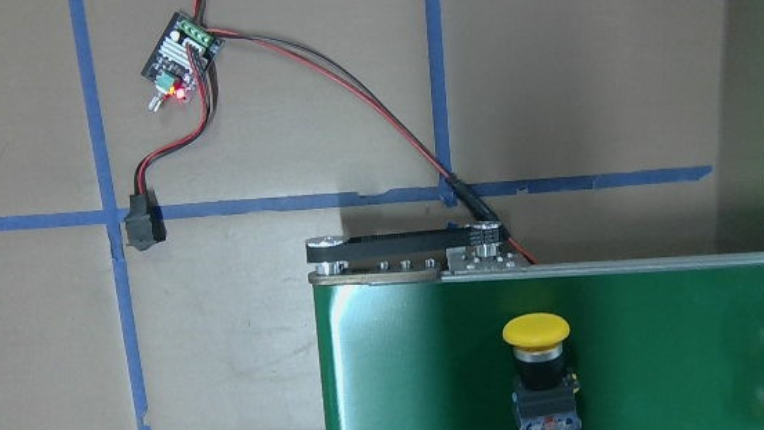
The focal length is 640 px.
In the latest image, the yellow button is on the right.
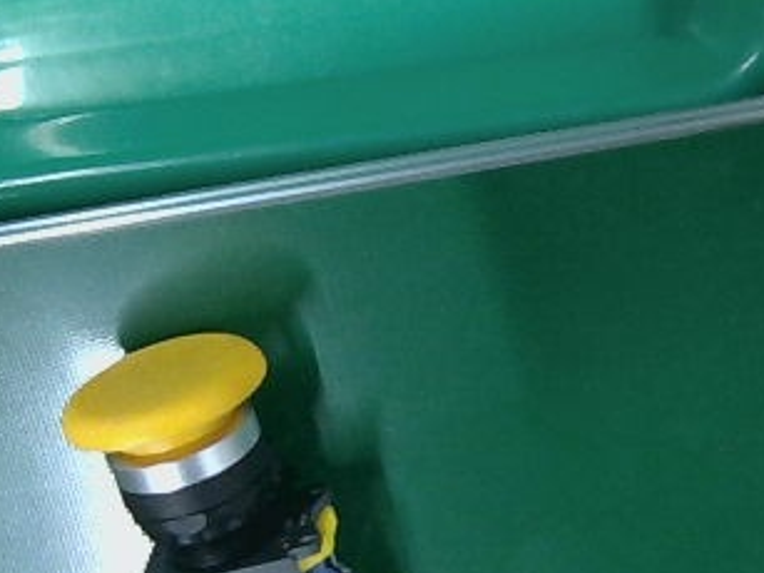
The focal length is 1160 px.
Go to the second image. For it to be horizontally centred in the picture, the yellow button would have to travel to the right.
